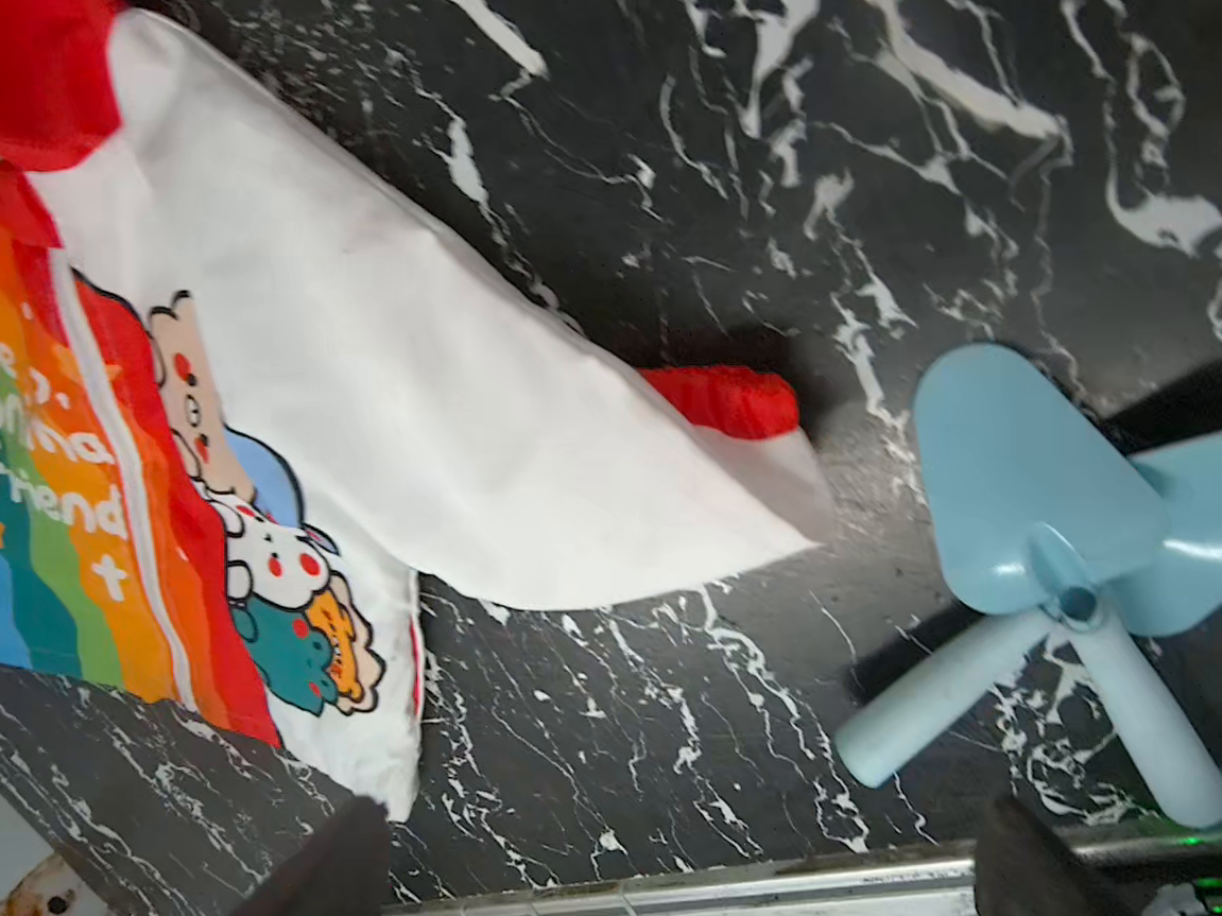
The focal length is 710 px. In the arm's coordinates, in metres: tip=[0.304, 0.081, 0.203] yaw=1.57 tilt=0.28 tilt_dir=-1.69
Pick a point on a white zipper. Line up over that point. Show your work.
White zipper: at (79, 330)
Spot straight below the gripper: (832, 351)
Error right in the picture ≈ -0.362 m
Error up in the picture ≈ -0.021 m, ignoring height (the point only appears above the landing spot because of the viewpoint)
Picture right, in the arm's axes = (cos(yaw), sin(yaw)) = (cos(1.57), sin(1.57)) = (0.001, 1.000)
Picture up, in the arm's axes = (-sin(yaw), cos(yaw)) = (-1.000, 0.001)
Move = error right · picture right + error up · picture up = -0.362 · (0.001, 1.000) + (-0.021) · (-1.000, 0.001) = (0.021, -0.362) m
Target = tip + move = (0.304, 0.081) + (0.021, -0.362) = (0.325, -0.281) m
Length of the move = √(0.021² + (-0.362)²) = 0.363 m
Already lined up (within 0.02 m)? 0.363 ≥ 0.02, so no
